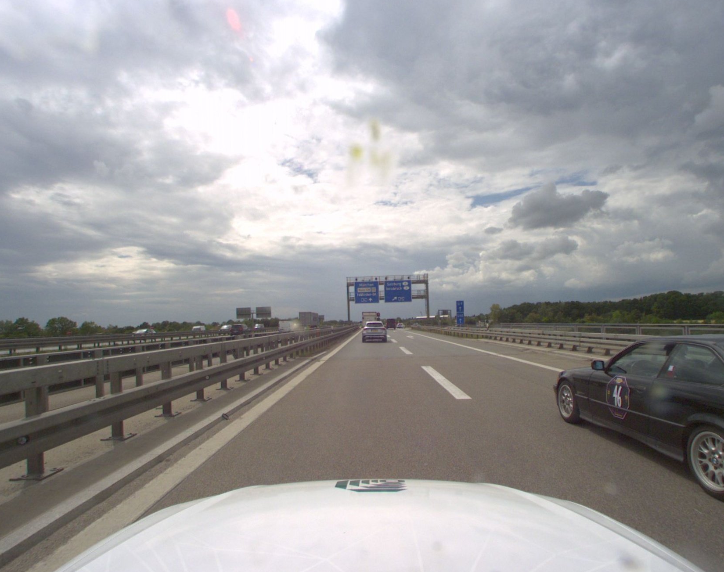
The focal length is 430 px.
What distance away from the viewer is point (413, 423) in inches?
241

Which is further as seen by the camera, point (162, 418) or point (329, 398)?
point (329, 398)

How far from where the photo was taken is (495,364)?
14296 mm

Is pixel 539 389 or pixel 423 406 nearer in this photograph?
pixel 423 406

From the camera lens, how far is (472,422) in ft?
20.1

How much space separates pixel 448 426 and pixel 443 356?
12.1m

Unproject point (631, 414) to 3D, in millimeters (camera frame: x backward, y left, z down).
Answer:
(-4658, -3026, 1427)

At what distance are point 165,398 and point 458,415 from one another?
4.34 m

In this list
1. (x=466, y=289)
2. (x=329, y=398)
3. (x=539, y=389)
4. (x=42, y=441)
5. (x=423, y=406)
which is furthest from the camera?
(x=466, y=289)

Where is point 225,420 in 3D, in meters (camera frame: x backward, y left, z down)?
(-6.55, 2.13, 2.09)

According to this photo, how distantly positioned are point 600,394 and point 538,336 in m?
17.8

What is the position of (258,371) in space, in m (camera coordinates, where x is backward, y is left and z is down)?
(-12.05, 2.95, 2.41)

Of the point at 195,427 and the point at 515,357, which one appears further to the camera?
the point at 515,357

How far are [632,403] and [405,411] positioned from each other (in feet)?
10.8

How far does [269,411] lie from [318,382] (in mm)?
3531

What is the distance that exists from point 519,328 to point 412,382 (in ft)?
67.3

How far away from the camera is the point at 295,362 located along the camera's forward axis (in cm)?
1515

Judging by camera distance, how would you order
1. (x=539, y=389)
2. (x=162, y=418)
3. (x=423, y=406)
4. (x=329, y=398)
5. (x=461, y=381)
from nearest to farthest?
(x=162, y=418)
(x=423, y=406)
(x=329, y=398)
(x=539, y=389)
(x=461, y=381)

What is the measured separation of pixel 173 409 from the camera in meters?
6.87

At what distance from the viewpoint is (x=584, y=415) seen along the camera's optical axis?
221 inches

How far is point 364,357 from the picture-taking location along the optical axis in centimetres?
1820

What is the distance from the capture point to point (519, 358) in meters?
15.9

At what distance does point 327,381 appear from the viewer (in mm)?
10683
